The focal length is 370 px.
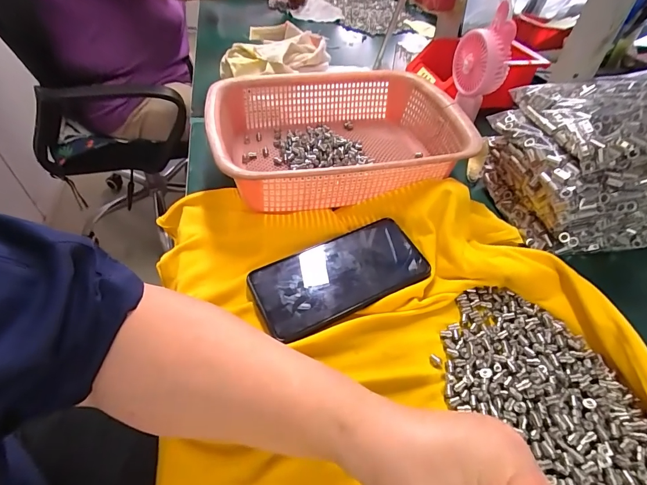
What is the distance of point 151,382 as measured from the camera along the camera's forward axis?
0.219m

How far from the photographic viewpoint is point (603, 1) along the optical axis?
0.350 m

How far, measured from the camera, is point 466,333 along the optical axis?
0.323 m

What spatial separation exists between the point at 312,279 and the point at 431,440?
1.374 ft

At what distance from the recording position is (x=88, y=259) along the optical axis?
0.747 ft

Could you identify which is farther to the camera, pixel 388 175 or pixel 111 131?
pixel 111 131

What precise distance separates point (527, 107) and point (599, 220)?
0.447 feet

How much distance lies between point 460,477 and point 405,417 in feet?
0.113

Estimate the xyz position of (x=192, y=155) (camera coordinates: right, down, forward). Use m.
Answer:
(-0.172, -0.114, 0.483)

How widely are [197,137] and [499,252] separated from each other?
0.402 m

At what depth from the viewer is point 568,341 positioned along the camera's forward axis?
0.314 meters

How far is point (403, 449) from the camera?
0.173 meters

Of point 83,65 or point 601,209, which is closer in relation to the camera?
point 601,209

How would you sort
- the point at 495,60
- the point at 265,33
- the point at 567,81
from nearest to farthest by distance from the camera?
1. the point at 567,81
2. the point at 495,60
3. the point at 265,33

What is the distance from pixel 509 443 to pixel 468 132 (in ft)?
1.119

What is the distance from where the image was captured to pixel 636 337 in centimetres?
29.3

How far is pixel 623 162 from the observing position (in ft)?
1.065

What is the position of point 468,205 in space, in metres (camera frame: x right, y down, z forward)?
(0.153, -0.039, 0.388)

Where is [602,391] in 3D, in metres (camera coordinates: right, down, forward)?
(0.213, 0.114, 0.282)

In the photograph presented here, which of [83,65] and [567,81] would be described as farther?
[83,65]

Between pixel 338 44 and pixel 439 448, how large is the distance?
0.807m

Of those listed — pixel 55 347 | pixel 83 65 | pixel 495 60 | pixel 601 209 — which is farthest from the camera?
pixel 83 65

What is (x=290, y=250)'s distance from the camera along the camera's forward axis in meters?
0.361
